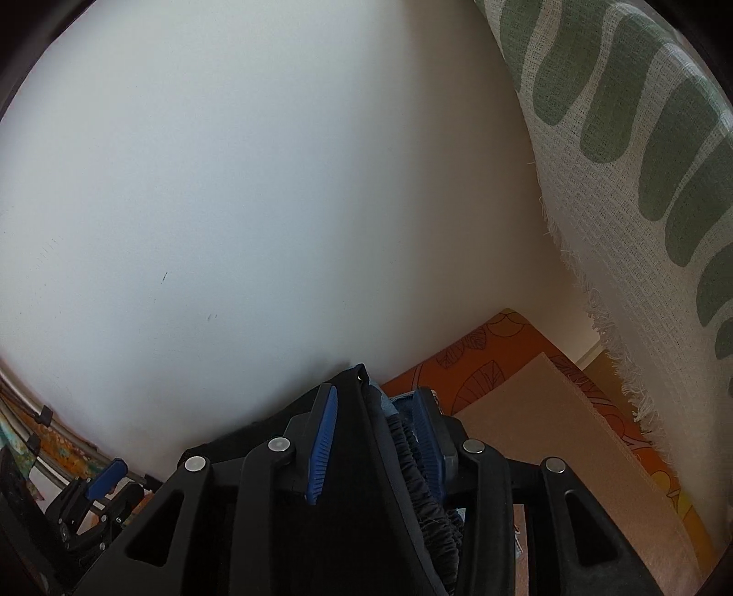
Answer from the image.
point-to-point distance the gathered elastic waistband @ (412, 459)–the orange patterned cover @ (463, 367): 14.6 cm
point-to-point distance the pinkish mat @ (573, 459)–the point at (519, 314): 19.4 cm
point-to-point distance the point at (374, 509)–the point at (408, 172): 24.6 cm
point-to-point distance the point at (386, 455)–the point at (249, 124): 25.2 cm
